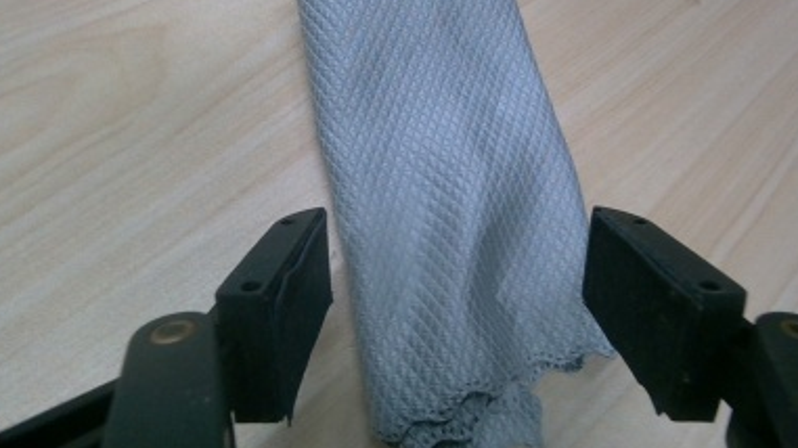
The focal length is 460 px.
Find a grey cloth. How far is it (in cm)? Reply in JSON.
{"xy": [447, 202], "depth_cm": 12.3}
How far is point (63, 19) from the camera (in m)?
0.142
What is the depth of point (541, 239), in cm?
12.8
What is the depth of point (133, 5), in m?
0.147
